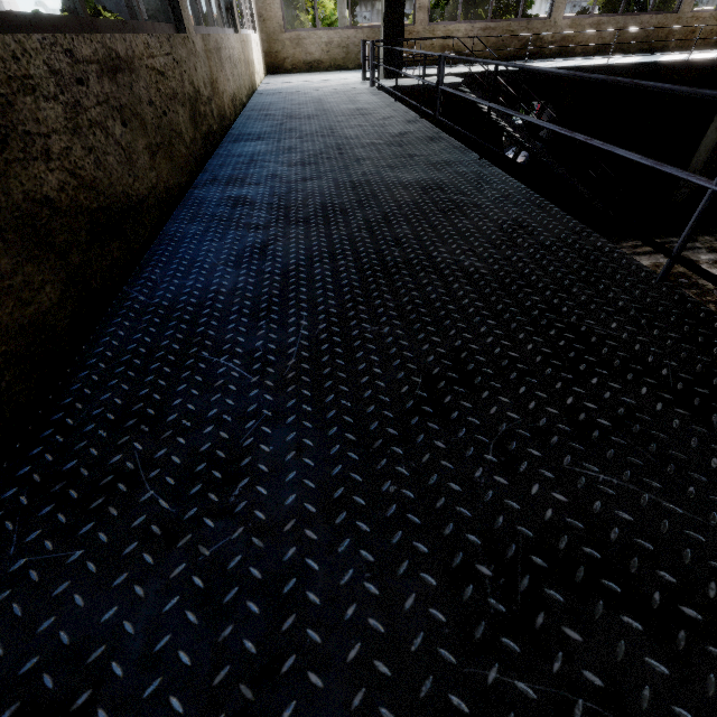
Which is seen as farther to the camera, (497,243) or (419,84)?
(419,84)

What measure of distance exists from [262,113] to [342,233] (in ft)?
15.3

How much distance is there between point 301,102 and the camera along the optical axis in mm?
6172

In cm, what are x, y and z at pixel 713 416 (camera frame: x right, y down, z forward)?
(105, 17, 106)

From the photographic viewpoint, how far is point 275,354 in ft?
4.38

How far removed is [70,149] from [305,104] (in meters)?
5.63

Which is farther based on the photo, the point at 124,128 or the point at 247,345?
the point at 124,128

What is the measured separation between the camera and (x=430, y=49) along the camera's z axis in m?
10.7

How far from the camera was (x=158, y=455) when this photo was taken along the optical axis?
3.38 feet

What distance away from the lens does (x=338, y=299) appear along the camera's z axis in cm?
159

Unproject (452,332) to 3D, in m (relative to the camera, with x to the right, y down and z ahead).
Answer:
(0.36, -0.10, 1.40)

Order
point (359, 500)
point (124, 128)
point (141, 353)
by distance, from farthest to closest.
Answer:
1. point (124, 128)
2. point (141, 353)
3. point (359, 500)

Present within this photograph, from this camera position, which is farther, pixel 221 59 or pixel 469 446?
pixel 221 59

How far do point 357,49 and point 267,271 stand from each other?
12238 mm

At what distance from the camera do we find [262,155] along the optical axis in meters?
3.56

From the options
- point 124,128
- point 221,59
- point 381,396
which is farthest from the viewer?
point 221,59

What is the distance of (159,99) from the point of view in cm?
245

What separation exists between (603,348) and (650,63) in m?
13.3

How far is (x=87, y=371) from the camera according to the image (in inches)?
51.4

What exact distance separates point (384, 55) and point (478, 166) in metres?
7.54

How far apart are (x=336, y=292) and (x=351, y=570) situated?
1.14 metres

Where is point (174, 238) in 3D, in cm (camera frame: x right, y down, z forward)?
(-111, -72, 215)

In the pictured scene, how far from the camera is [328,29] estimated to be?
10.2 m
